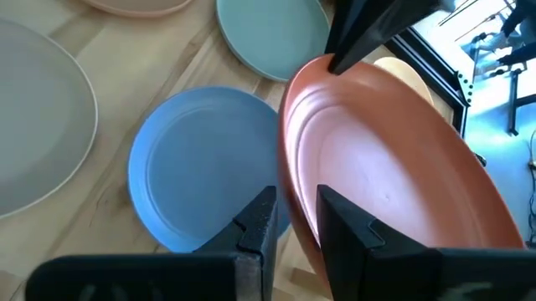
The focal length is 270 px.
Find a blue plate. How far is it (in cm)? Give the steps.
Pixel: (203, 159)
Opposite edges: (137, 210), (268, 106)
Span in the image = √((268 - 137)² + (210 - 106)²) = 167 px
Physical span ≈ 18.8 cm
Distance from the camera = focal length · physical span / span in the image = 270 · 18.8 / 167 = 30.4 cm
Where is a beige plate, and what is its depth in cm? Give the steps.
Pixel: (47, 97)
Opposite edges: (48, 38), (48, 195)
Span in the image = 195 - 38 = 157 px
Physical span ≈ 15.1 cm
Distance from the camera = focal length · physical span / span in the image = 270 · 15.1 / 157 = 26.0 cm
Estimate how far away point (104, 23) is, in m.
0.300
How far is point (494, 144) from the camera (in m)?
2.409
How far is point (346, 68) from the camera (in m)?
0.189
